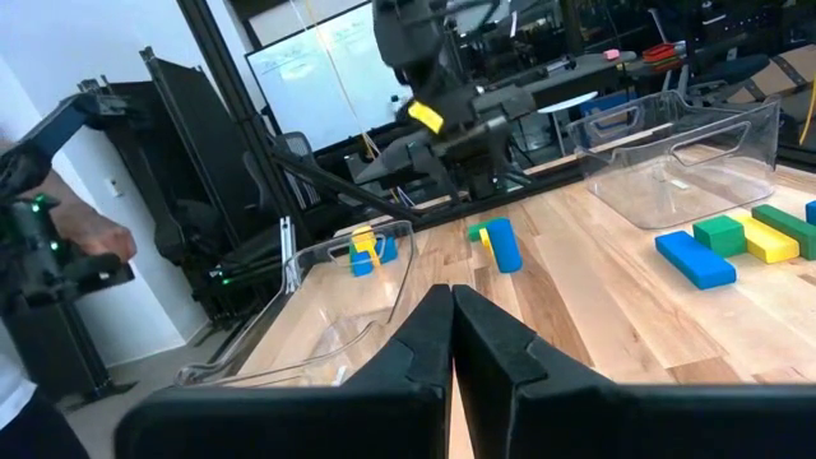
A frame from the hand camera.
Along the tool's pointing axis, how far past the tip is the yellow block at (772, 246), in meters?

about 0.237 meters

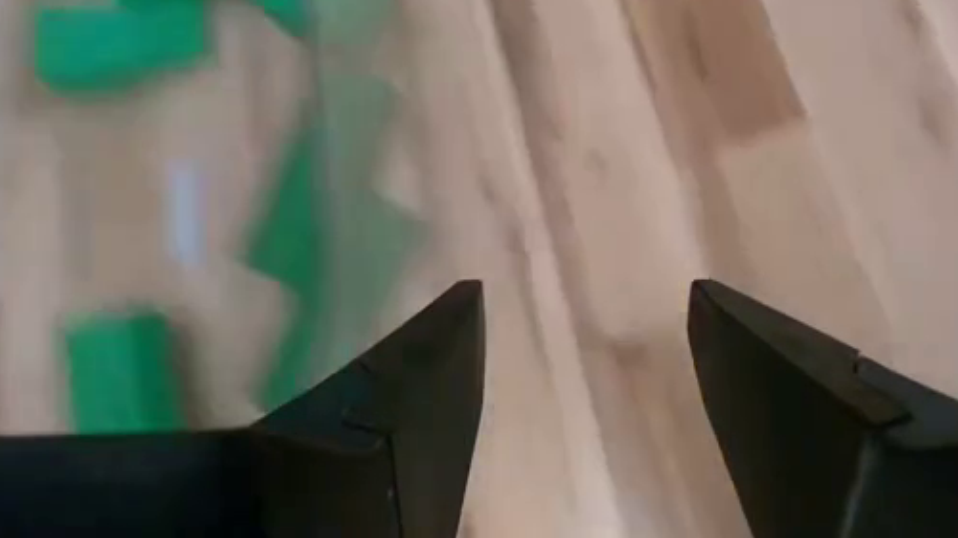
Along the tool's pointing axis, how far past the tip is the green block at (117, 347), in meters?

about 0.089 meters

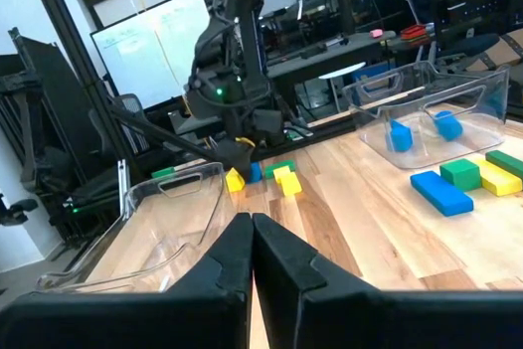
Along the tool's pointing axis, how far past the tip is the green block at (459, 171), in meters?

about 0.265 meters

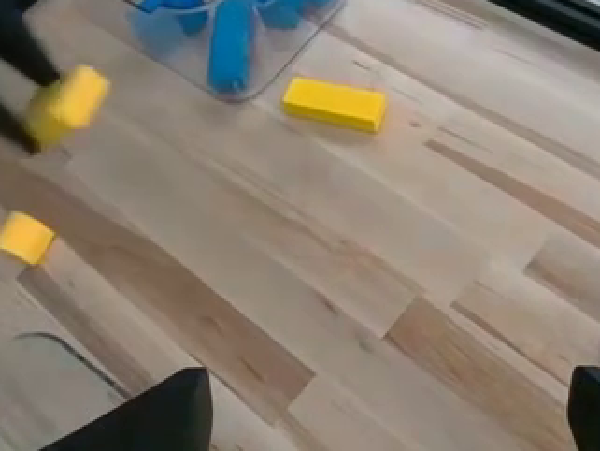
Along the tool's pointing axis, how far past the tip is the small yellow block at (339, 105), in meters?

about 0.380 meters

